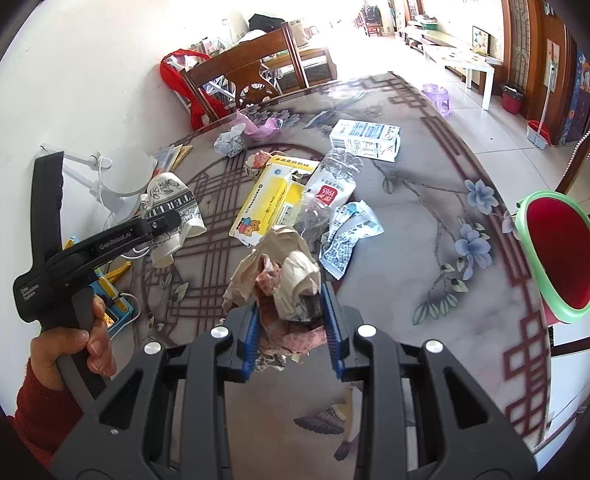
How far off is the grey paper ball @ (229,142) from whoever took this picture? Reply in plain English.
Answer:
Maybe 45.2 centimeters.
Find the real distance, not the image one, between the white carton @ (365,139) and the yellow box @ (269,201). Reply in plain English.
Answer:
Estimated: 17.9 centimeters.
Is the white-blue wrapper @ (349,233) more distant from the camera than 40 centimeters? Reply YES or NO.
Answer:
NO
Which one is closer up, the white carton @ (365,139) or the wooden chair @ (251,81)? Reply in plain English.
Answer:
The white carton is nearer the lens.
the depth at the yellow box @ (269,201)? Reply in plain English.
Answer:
Around 29.2 centimeters.
